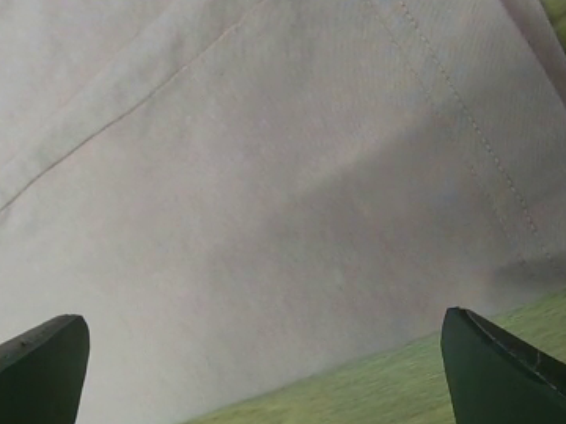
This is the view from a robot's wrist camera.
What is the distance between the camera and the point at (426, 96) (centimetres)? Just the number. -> 16.1
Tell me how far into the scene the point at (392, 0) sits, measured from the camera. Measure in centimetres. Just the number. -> 15.7
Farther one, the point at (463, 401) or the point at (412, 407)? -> point at (412, 407)
